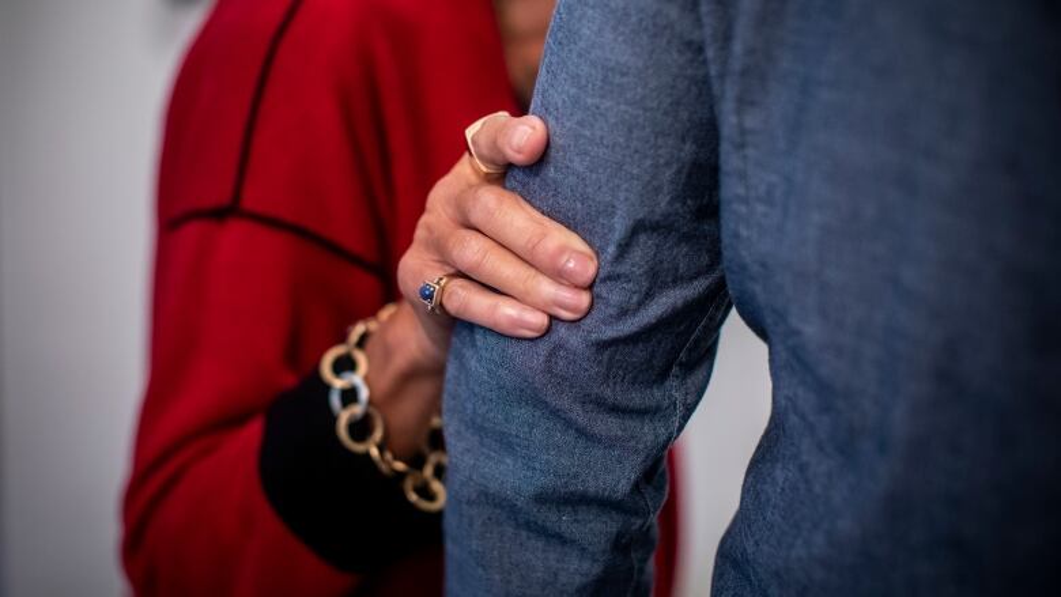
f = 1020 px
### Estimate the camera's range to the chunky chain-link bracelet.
0.447 m

